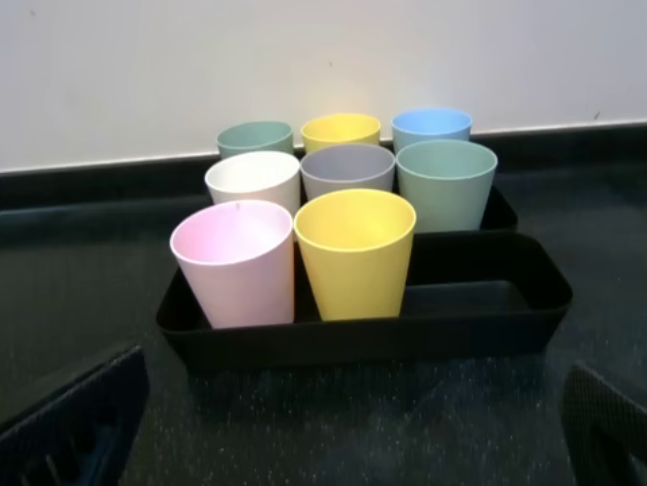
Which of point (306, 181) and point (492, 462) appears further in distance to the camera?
point (306, 181)

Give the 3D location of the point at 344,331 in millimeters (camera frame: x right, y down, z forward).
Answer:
(13, 55, 274)

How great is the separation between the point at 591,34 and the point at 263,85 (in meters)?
0.352

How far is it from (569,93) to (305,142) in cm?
30.1

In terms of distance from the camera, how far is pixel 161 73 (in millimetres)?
474

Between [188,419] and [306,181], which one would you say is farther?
[306,181]

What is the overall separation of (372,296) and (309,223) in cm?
6.7

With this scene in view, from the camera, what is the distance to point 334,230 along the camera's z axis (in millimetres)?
315

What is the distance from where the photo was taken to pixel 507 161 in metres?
0.508

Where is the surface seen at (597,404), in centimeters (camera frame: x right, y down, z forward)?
(4.8, 2.8, 7.5)

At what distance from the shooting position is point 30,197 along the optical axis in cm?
51.4

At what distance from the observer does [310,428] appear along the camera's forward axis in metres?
0.261

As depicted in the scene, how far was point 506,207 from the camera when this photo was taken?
0.372 m

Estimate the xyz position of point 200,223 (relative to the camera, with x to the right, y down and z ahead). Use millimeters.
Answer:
(-84, -13, 300)

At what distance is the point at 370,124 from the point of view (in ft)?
1.527

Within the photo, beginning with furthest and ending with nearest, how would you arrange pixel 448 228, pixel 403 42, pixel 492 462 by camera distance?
1. pixel 403 42
2. pixel 448 228
3. pixel 492 462

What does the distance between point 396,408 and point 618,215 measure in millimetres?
331

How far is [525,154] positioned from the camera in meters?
0.505

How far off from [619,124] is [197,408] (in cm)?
53.0

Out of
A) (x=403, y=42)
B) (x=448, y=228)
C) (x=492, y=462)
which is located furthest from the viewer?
(x=403, y=42)

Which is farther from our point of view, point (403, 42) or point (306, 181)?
point (403, 42)

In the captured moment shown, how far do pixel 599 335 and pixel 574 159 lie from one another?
283 millimetres

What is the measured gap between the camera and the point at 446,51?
1.507ft
